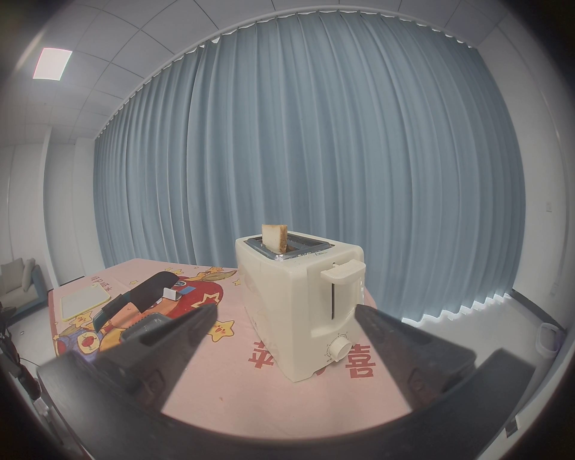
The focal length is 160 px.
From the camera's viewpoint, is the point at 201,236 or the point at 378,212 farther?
the point at 201,236

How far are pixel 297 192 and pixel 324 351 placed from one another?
88.9 cm

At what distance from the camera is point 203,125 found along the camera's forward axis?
1.05 m

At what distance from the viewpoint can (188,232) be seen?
1168 millimetres

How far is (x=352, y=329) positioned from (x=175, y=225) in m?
1.49

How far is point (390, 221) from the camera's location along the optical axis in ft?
2.83

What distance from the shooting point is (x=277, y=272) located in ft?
0.49

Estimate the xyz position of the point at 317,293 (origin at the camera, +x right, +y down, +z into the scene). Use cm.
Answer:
(2.9, 6.1, 14.3)

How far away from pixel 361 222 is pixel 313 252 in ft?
2.76

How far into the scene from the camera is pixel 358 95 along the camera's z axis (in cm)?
76.4

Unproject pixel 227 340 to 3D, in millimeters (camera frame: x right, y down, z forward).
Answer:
(-105, 193, 226)

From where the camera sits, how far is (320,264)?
0.490ft

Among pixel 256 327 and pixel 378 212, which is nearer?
pixel 256 327

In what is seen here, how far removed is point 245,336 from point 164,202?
151.8 cm

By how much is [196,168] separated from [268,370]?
4.351 feet

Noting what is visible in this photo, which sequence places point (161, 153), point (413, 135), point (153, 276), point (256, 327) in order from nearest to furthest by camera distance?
point (256, 327) → point (153, 276) → point (413, 135) → point (161, 153)

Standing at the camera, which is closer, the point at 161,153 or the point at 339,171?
the point at 339,171

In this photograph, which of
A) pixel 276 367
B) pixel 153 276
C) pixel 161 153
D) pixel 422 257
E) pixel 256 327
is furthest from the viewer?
pixel 161 153

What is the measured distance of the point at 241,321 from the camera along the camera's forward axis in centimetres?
27.7

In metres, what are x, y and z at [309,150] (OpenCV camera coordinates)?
(0.138, -0.502, 0.919)

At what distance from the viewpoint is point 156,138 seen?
1.12 metres

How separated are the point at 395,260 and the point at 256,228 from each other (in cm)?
97.4

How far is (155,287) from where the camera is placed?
1.061 ft
